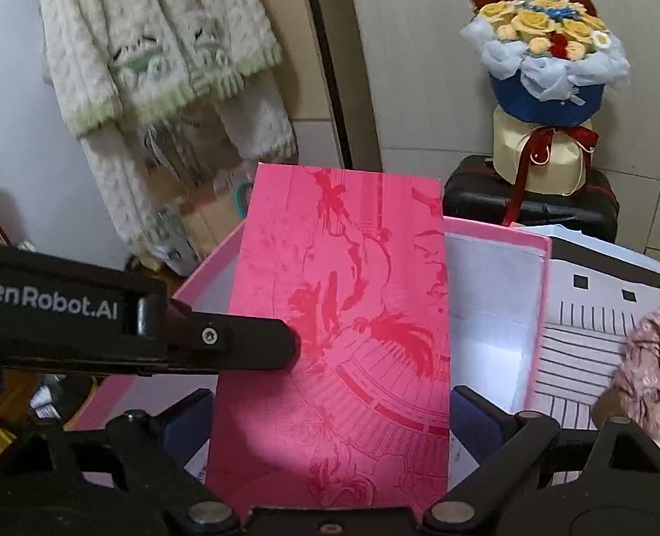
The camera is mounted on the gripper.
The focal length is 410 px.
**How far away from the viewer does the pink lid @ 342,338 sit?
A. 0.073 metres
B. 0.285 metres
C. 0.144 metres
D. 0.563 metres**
C

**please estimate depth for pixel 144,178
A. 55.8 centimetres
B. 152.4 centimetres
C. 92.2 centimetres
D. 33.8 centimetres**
C

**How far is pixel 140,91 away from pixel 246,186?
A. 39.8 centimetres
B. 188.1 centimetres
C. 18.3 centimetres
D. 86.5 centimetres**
A

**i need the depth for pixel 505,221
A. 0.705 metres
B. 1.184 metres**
A

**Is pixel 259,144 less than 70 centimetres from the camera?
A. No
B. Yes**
A

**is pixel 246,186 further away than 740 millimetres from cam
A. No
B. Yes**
B

